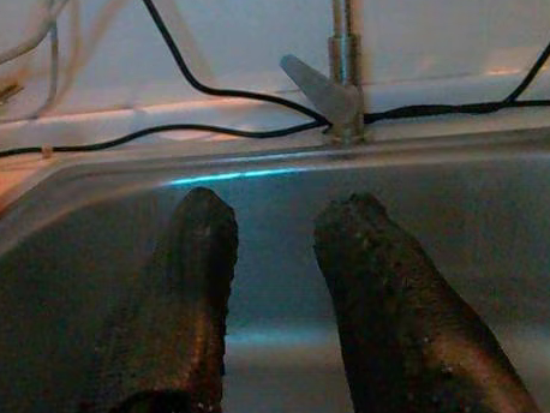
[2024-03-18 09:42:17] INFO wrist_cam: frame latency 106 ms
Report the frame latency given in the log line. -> 106 ms
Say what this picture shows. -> Two dark, textured gripper fingers reach over a grey sink, with a tap and black cables along its back edge.
Need to know the nearer one: the surface at x=185, y=329 or the surface at x=57, y=29. -> the surface at x=185, y=329
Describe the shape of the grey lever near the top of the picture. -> It is a flat, elongated paddle with a rounded end.
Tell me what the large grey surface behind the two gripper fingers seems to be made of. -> It seems to be made of metal, probably stainless steel.
The tap at x=339, y=36 is how far from the surface at x=153, y=268? -> about 34.8 cm
Which is nearer to the camera, would you say: the surface at x=153, y=268 or the surface at x=83, y=11? -> the surface at x=153, y=268
Figure out whether the surface at x=402, y=309 or the tap at x=339, y=36 is nearer the camera. -> the surface at x=402, y=309
